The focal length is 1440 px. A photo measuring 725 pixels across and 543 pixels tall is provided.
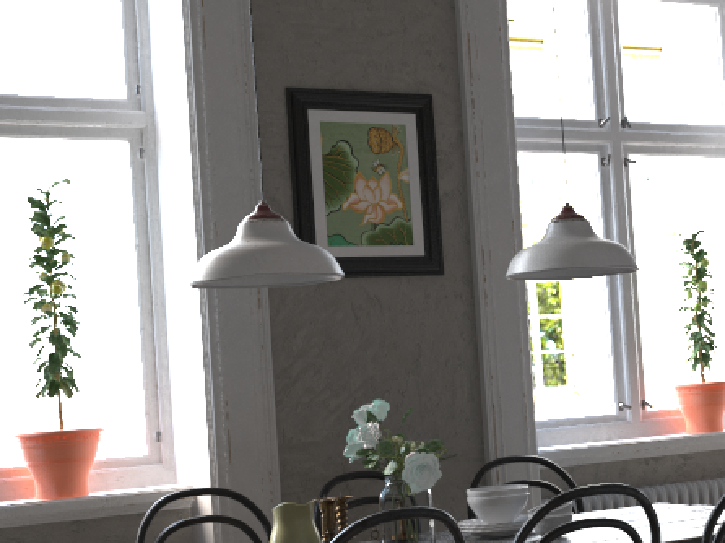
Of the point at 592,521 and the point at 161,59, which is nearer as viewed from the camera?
the point at 592,521

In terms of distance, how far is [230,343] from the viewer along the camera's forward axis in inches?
180

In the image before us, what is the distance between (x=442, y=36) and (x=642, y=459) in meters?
1.77

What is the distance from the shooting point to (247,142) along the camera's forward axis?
15.3ft

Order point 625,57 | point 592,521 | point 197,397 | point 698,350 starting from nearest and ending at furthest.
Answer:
point 592,521
point 197,397
point 698,350
point 625,57

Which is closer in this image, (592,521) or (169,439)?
(592,521)

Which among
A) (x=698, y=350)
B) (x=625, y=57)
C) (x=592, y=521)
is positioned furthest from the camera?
(x=625, y=57)

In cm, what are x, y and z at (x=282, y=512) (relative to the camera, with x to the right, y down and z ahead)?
(-20, 61, 370)

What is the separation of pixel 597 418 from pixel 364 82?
165 centimetres

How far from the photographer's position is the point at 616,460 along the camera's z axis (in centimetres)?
537

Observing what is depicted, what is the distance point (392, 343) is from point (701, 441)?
1.44m

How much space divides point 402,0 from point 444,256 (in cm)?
88

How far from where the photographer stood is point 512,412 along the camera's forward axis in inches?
194

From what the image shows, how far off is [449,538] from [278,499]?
0.69 m

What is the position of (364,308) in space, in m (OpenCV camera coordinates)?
(0.01, 0.12, 4.79)

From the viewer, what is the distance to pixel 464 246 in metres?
4.96

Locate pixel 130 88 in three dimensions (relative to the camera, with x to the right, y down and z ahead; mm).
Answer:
(-752, -602, 4970)

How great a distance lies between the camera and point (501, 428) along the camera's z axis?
4.91 m

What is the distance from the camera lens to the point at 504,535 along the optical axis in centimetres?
405

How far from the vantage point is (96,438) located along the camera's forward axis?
4.59m

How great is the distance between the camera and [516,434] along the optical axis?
4932 mm

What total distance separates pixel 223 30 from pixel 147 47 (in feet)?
1.37

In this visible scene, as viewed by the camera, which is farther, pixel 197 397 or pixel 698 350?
pixel 698 350
